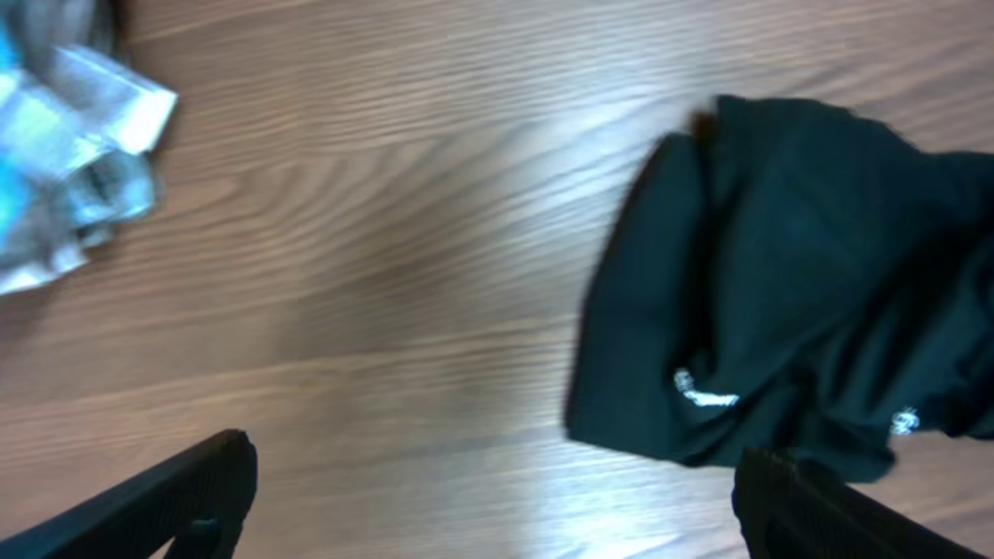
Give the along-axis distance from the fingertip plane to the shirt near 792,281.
That'd be 0.184m.
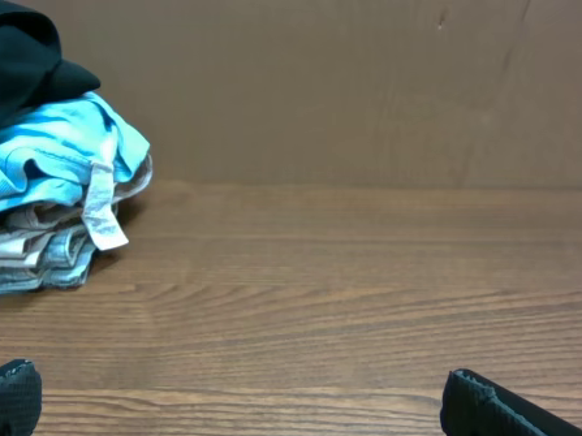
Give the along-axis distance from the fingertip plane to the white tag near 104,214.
That'd be 0.276m.
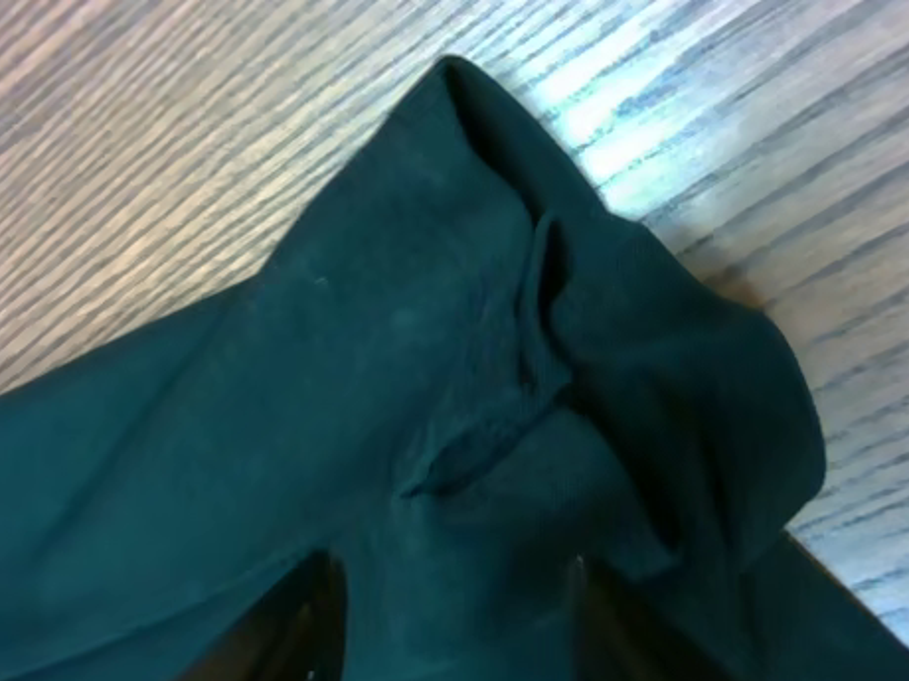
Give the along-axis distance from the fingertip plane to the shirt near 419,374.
That'd be 0.070m.
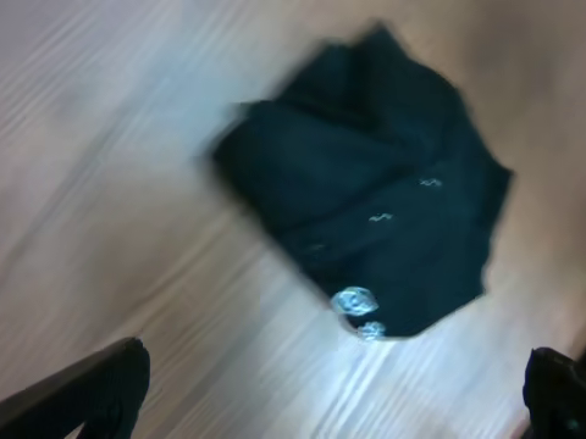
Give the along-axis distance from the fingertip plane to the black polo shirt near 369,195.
That'd be 0.158m.
